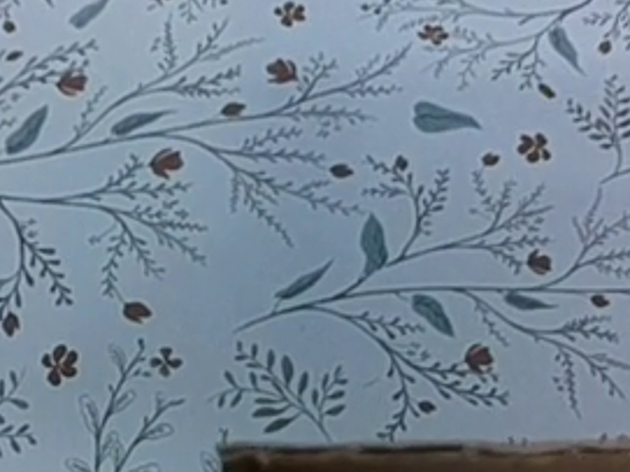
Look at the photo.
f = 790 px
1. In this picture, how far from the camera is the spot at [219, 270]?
33.7 cm
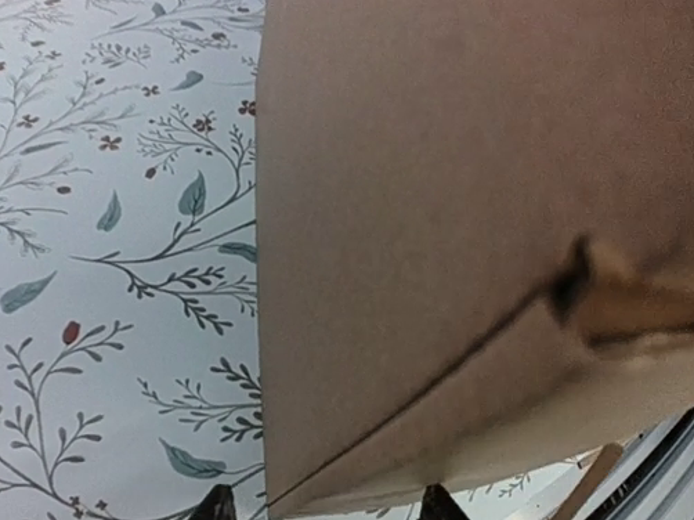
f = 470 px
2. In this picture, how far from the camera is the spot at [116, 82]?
27.5 cm
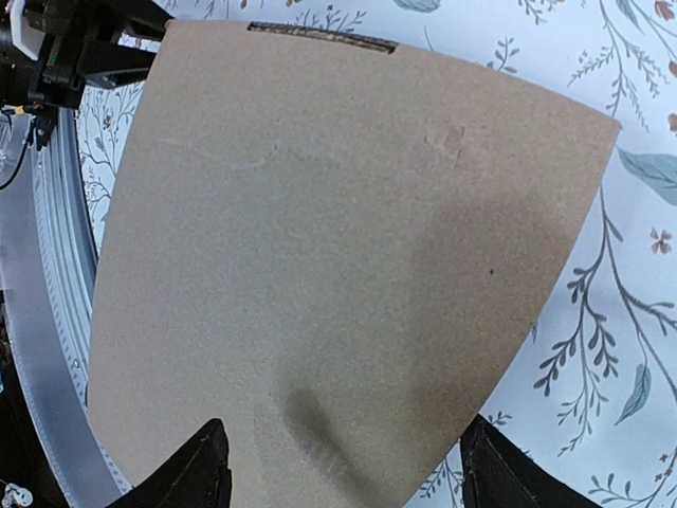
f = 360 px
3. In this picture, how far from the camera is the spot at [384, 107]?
9.5 cm
